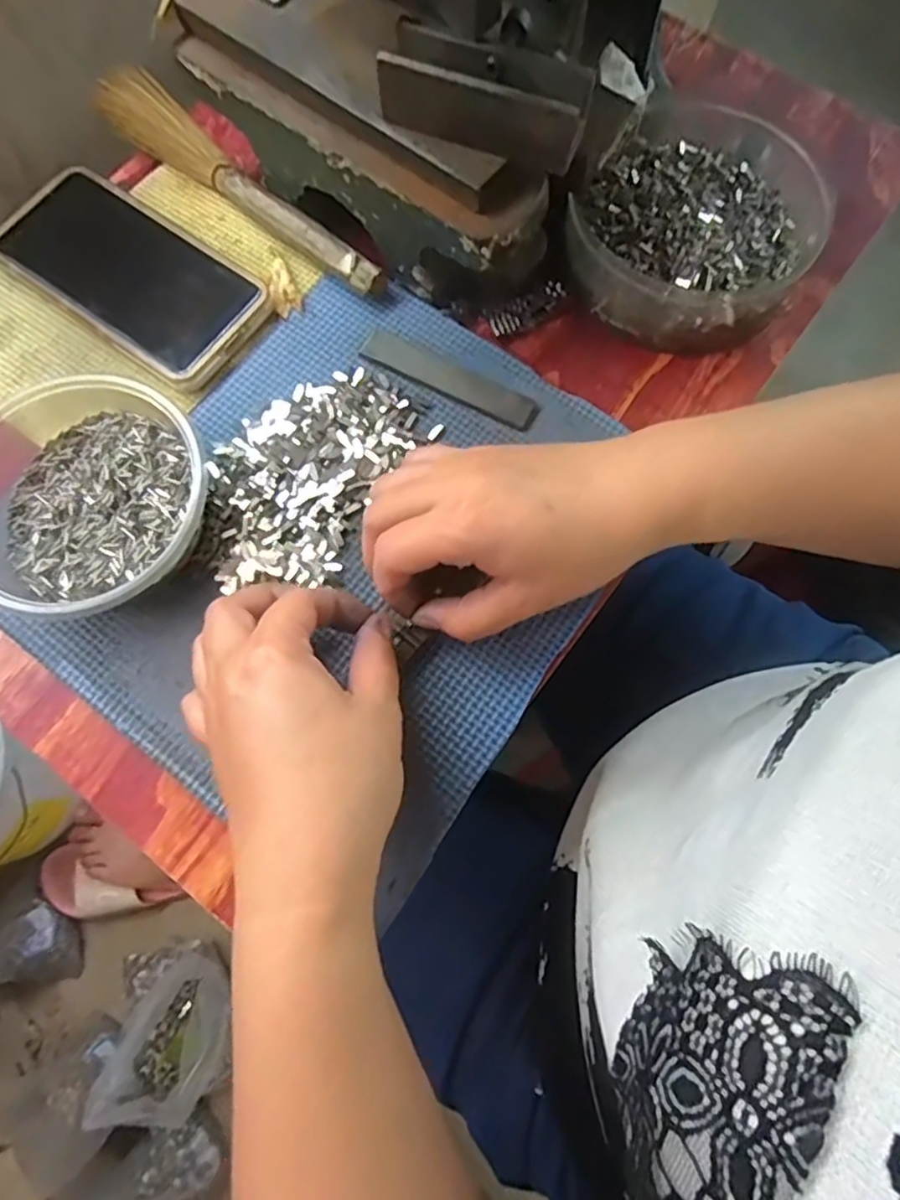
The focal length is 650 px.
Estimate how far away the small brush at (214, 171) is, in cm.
37.7
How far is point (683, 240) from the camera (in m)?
0.347
